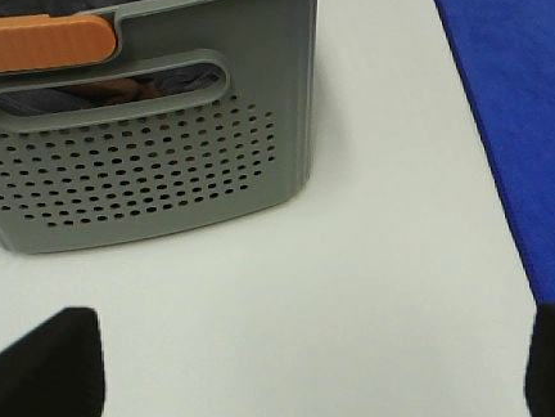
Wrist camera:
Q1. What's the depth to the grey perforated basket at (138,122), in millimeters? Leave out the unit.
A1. 359

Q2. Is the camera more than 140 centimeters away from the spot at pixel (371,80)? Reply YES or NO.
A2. NO.

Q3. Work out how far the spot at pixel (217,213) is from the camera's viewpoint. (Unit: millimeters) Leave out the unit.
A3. 442

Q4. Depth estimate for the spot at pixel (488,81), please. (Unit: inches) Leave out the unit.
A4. 21.2

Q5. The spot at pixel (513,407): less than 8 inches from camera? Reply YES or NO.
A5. NO.

